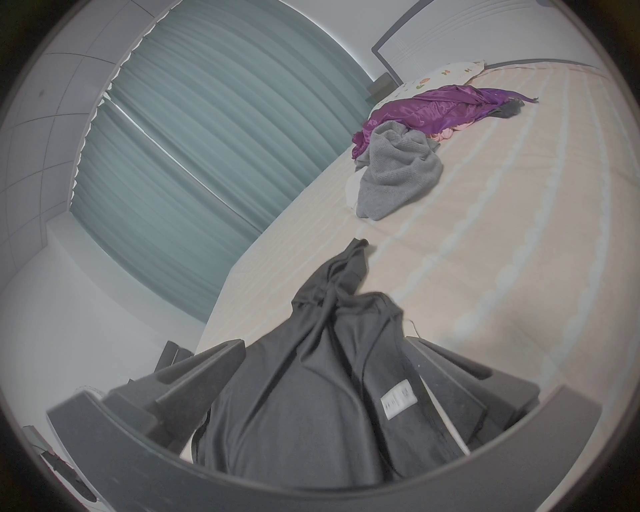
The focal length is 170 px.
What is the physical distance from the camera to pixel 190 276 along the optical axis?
66.54 inches

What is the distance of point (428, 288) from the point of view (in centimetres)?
16.1

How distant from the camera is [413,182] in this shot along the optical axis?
23.5 cm

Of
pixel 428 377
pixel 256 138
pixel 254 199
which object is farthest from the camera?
pixel 254 199

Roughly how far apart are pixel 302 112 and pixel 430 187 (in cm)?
140.0

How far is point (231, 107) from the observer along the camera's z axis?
100.6 cm

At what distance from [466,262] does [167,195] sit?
1992 mm

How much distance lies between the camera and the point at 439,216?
20.0 cm

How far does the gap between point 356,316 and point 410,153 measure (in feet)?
0.900

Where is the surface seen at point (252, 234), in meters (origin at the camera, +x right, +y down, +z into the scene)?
(-0.636, -0.210, 1.568)

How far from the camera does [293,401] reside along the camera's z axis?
0.588 feet

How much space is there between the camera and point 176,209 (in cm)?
131.6

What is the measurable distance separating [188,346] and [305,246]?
7.668 ft

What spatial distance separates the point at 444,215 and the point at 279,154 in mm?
1416

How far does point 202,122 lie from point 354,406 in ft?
5.916

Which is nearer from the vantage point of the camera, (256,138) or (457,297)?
(457,297)

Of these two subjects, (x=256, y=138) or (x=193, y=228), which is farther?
(x=193, y=228)

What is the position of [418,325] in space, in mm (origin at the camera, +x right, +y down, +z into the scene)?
(96, 67, 147)

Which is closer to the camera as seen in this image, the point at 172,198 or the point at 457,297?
the point at 457,297

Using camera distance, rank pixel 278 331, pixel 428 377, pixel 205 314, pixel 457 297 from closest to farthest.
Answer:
pixel 428 377 < pixel 457 297 < pixel 278 331 < pixel 205 314

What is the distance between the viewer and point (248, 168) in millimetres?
1282

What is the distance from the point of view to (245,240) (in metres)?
1.589

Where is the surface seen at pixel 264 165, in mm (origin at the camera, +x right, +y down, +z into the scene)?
(-456, -750, 1292)
